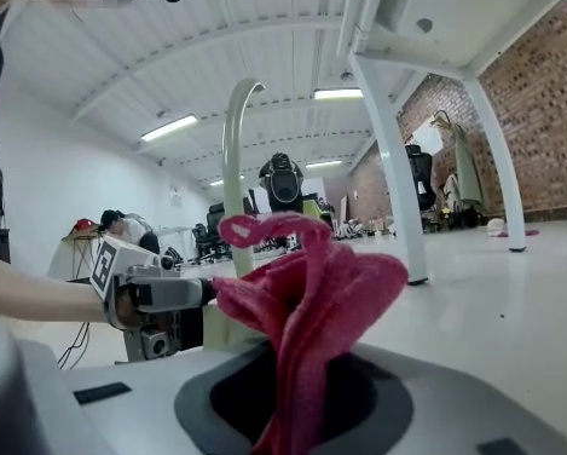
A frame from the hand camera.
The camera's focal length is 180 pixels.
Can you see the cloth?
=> Yes
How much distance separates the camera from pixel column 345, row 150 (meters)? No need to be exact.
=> 5.6
